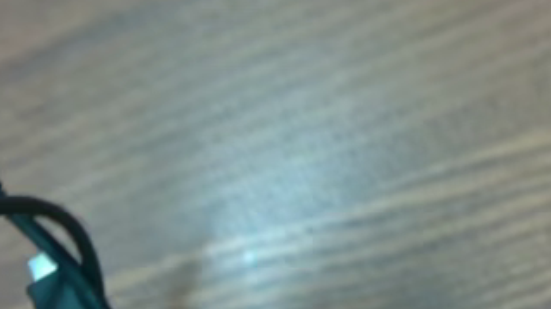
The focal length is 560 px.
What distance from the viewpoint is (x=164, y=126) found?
10.22 inches

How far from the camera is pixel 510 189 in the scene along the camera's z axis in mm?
246

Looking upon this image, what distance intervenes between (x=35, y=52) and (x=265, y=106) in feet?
0.36

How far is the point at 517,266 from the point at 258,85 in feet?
0.47

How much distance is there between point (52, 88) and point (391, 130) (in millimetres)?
157

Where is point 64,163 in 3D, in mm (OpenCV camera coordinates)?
(-94, 4, 258)

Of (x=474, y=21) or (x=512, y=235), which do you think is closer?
(x=512, y=235)

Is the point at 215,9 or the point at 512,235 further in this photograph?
the point at 215,9

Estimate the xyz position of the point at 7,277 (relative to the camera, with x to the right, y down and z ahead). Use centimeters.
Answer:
(-11.6, 5.4, 24.8)

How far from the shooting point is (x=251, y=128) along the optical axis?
25.8 cm

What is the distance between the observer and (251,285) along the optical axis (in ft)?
0.79

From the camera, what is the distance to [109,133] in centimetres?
26.0

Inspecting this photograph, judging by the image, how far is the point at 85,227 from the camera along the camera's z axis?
0.821 ft

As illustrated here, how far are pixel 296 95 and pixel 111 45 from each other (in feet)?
0.29

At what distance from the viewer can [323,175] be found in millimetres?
252

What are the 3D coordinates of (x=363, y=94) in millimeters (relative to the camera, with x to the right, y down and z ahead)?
(41, -28, 259)

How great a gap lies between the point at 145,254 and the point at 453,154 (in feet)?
0.47

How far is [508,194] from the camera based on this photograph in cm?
24.6

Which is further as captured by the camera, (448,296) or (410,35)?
(410,35)

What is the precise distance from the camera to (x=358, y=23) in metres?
0.27

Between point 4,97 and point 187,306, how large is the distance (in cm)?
12.8
